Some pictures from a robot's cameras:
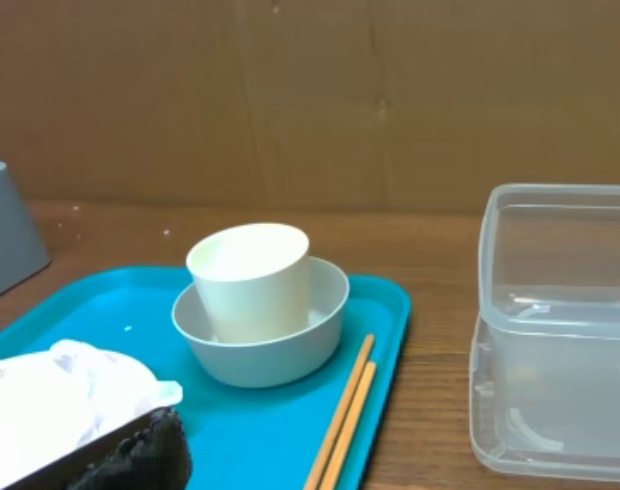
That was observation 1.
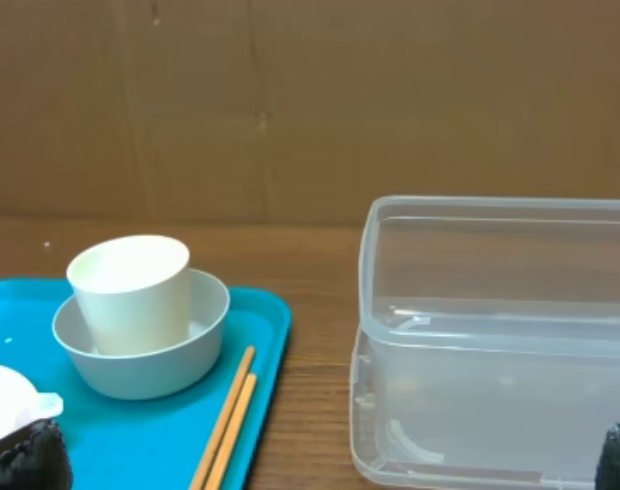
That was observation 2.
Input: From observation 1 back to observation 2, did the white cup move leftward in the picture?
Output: yes
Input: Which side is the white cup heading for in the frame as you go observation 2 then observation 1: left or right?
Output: right
